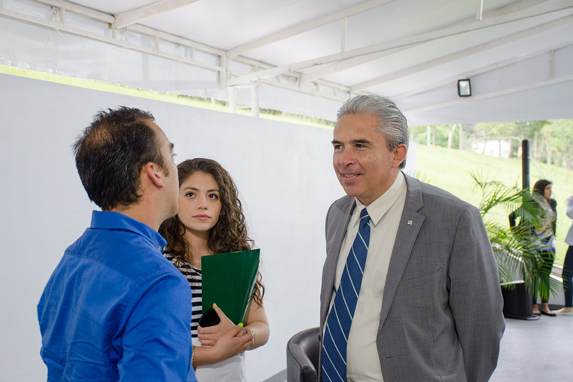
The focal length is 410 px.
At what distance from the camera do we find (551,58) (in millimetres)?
5629

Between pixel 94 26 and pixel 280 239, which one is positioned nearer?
pixel 94 26

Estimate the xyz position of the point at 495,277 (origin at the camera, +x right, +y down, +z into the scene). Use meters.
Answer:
(0.76, 0.31, 1.49)

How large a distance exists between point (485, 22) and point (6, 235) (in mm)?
3678

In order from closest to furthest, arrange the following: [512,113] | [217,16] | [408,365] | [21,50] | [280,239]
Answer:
[408,365]
[21,50]
[217,16]
[280,239]
[512,113]

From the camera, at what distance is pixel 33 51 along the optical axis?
2658mm

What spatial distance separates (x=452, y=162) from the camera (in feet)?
56.7

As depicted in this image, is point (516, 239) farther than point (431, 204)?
Yes

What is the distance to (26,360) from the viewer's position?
2.19 metres

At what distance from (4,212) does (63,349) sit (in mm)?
1592

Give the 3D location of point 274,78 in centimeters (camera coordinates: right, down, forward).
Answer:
(-14, -130, 477)

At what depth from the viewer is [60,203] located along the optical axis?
7.70 feet

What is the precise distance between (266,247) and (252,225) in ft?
0.98

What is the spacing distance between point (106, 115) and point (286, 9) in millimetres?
2756

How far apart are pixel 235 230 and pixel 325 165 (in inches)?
119

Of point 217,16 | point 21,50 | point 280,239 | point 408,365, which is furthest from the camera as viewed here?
point 280,239

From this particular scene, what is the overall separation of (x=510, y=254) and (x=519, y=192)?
0.74 meters

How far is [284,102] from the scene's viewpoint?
4.96 meters

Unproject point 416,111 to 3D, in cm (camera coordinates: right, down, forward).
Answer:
(213, -130, 676)

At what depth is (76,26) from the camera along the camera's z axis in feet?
9.43

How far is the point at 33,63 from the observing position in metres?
2.66

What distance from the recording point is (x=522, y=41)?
5.28 m

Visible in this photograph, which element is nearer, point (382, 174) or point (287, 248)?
point (382, 174)
